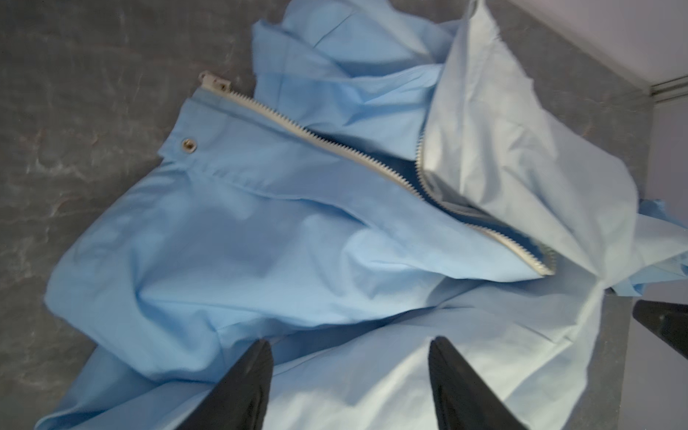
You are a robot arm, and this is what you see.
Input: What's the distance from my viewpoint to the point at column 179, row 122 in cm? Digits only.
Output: 20.7
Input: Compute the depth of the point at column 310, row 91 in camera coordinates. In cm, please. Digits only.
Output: 21.0
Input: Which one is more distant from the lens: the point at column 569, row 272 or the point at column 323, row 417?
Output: point at column 569, row 272
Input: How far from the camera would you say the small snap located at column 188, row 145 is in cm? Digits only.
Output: 20.6
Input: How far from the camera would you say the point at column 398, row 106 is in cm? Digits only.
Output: 23.2
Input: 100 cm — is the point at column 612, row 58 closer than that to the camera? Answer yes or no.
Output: Yes
